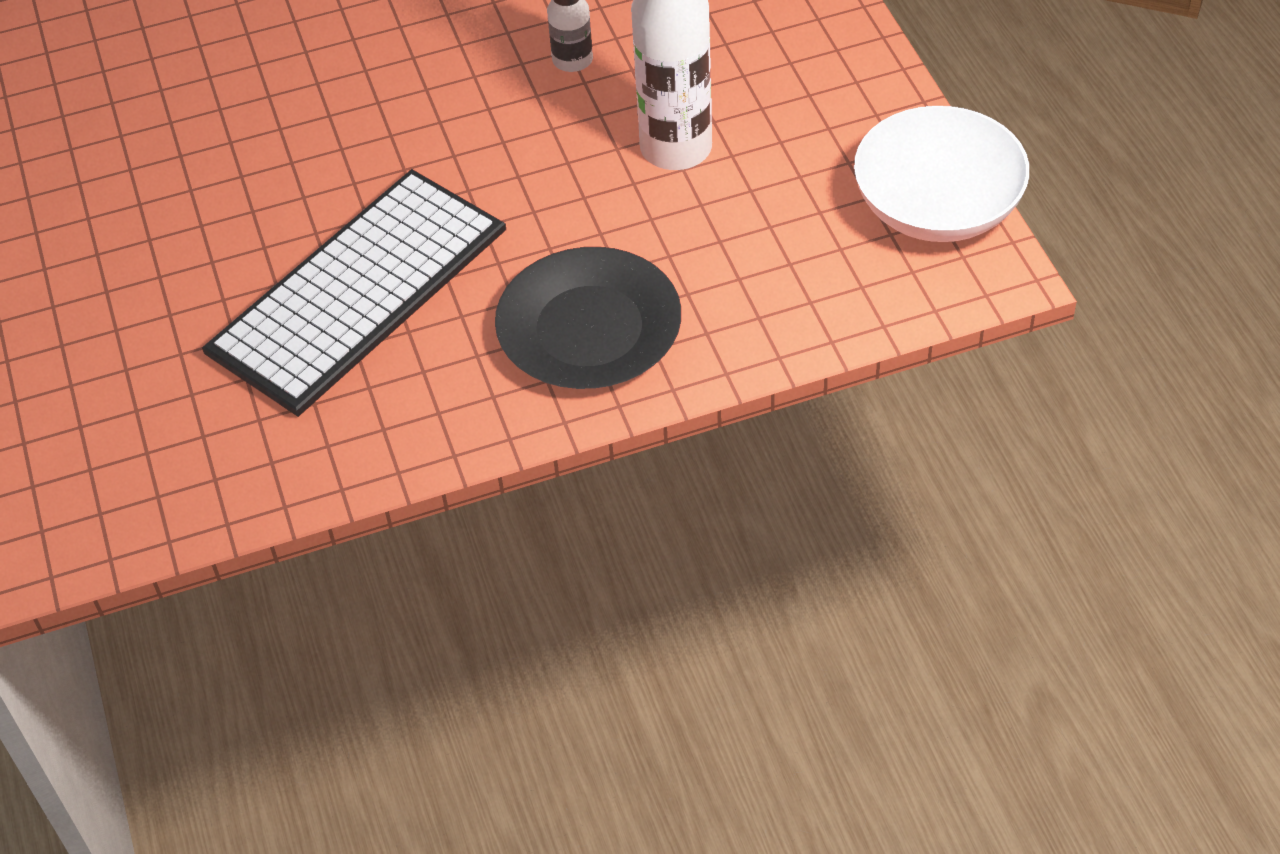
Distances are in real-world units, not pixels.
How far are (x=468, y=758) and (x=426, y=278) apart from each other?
2.459 feet

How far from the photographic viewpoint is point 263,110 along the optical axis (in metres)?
2.215

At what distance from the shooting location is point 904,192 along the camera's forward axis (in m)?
2.092

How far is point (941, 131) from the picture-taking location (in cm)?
210.6

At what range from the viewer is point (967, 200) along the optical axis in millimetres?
2081

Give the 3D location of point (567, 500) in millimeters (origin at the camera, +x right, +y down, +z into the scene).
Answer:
(-98, 99, 2768)

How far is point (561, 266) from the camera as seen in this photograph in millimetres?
2039

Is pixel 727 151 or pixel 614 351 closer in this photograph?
pixel 614 351

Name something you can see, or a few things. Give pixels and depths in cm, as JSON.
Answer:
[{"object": "bowl", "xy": [941, 172], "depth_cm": 210.6}]

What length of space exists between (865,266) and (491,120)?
44.3 centimetres

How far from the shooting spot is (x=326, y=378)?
1.965 meters

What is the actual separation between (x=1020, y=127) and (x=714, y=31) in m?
1.031

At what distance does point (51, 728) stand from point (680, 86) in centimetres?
92.2

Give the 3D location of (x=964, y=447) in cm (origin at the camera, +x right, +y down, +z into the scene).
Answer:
(44.0, 2.8, 279.1)

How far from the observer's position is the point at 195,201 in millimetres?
2136

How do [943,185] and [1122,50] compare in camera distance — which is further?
[1122,50]

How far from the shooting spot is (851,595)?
8.711ft
